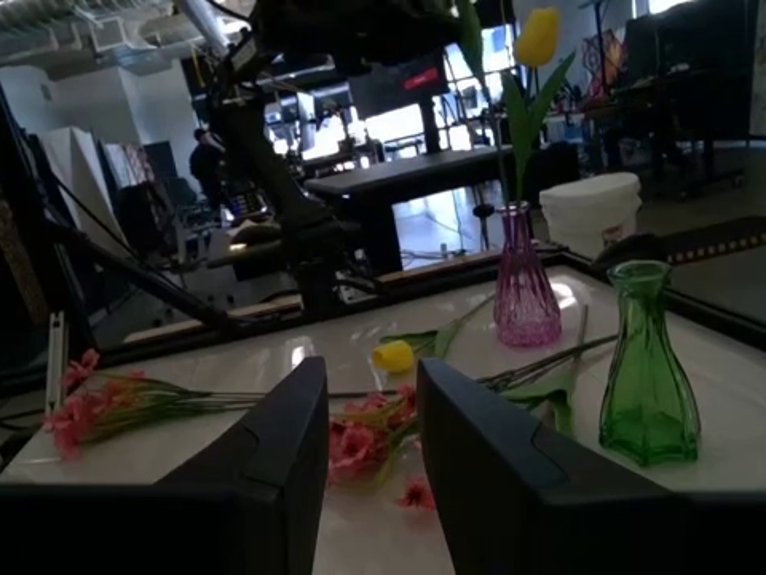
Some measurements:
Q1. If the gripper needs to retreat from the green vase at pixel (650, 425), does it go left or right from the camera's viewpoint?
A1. left

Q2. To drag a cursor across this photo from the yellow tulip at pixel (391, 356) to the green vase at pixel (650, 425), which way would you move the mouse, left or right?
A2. right

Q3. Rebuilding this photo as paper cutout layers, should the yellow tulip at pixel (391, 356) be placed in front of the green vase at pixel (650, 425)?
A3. no

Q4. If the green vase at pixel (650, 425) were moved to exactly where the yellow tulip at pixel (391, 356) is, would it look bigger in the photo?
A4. no

